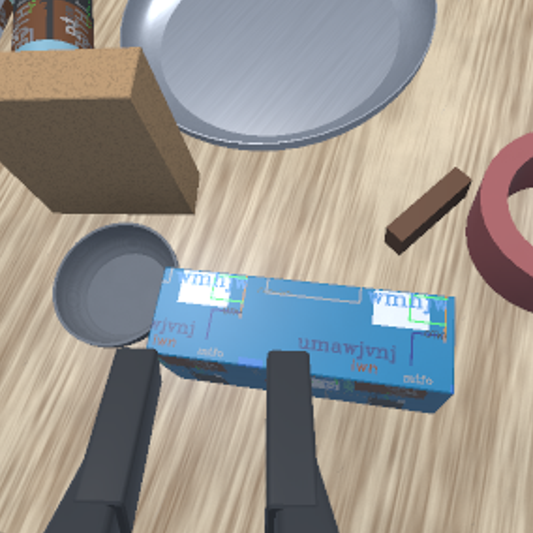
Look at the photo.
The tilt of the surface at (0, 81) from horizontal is 0 degrees.
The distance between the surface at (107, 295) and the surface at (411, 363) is 8.3 inches.
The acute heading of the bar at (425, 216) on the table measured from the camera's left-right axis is 40 degrees.
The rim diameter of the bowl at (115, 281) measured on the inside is 3.1 inches.
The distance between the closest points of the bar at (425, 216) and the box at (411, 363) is 1.9 inches.
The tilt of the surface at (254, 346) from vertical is 90 degrees.
